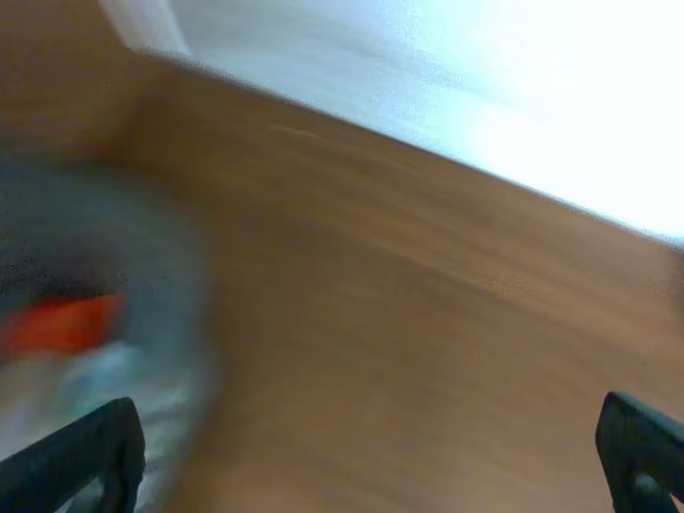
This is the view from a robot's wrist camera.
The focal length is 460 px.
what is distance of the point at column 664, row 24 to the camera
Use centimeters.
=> Its depth is about 33.1 centimeters.
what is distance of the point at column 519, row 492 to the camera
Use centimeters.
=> Its depth is about 44.4 centimeters.
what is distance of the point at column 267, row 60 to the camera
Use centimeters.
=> Its depth is about 54.3 centimeters.
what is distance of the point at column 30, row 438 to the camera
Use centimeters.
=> Its depth is about 42.1 centimeters.
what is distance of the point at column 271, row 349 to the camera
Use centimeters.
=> Its depth is about 49.0 centimeters.
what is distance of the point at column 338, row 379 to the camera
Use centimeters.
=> Its depth is about 48.1 centimeters.
